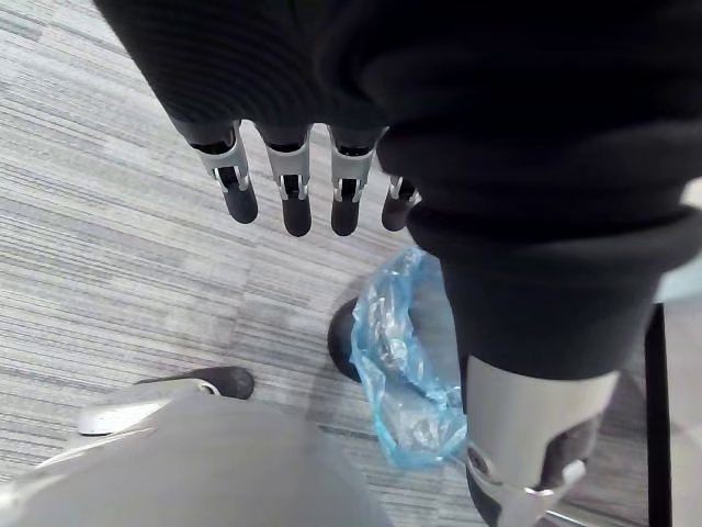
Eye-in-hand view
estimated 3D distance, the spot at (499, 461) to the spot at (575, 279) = 0.06m
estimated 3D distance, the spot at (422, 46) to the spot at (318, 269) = 0.58m
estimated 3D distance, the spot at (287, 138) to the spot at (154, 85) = 0.05m
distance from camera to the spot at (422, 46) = 0.04m
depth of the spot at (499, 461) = 0.09m
